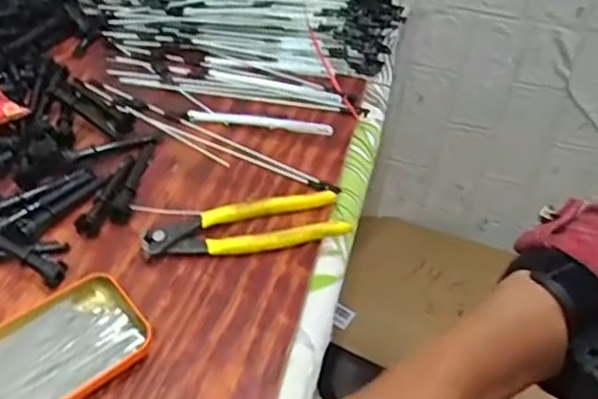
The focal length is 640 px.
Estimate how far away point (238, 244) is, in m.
0.502
